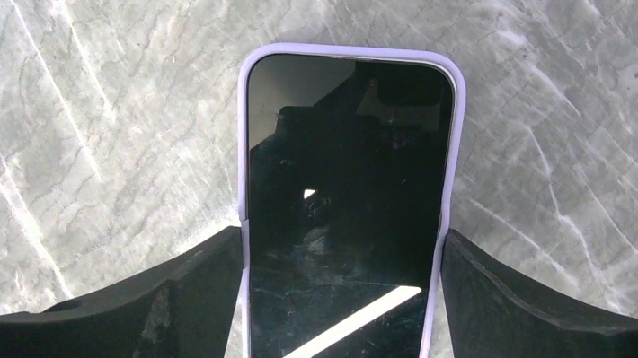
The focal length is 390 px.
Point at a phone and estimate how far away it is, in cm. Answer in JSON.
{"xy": [350, 111], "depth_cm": 13.3}
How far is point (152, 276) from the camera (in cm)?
9.4
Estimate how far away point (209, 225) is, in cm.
15.9
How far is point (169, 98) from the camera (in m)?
0.146
